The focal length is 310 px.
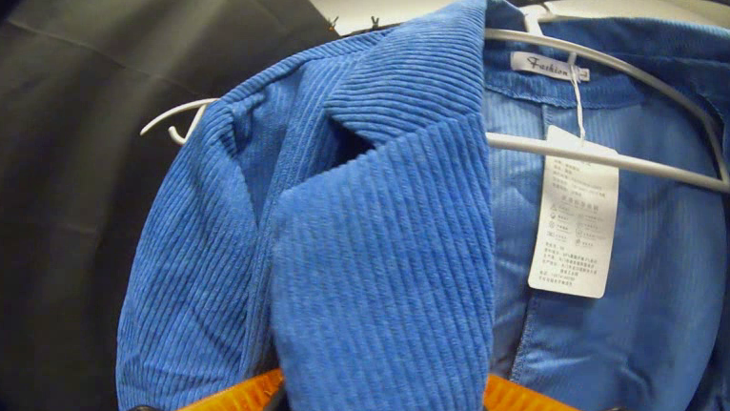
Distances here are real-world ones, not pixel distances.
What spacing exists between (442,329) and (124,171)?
64.0 centimetres

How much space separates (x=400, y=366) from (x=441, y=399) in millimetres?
18

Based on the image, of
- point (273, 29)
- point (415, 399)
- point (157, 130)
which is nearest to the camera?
point (415, 399)

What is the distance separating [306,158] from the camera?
131 millimetres

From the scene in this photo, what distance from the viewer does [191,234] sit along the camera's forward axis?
142 mm

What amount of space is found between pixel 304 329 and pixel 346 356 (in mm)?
16

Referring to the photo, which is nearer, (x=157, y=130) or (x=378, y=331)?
(x=378, y=331)

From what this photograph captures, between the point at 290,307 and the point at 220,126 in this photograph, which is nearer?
the point at 290,307

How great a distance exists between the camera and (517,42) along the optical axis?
0.15 metres

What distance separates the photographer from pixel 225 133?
0.527 feet

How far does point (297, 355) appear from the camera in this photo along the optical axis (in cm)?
8.3

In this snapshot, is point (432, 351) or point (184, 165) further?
point (184, 165)

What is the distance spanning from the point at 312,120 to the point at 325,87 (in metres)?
0.03

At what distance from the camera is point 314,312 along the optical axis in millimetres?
88

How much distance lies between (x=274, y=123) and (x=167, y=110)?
553mm

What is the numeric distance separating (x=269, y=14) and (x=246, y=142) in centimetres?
82.2

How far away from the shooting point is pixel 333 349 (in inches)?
3.22

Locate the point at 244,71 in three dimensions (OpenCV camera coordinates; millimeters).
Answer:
(-320, -402, 685)

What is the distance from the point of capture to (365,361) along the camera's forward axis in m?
0.08

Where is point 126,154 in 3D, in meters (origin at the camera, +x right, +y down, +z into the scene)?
(-0.473, -0.122, 0.458)

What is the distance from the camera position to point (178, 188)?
0.496 ft

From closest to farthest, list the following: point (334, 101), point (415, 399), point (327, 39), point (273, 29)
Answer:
1. point (415, 399)
2. point (334, 101)
3. point (273, 29)
4. point (327, 39)

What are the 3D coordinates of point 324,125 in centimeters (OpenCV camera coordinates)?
(-1.8, -4.1, 13.2)
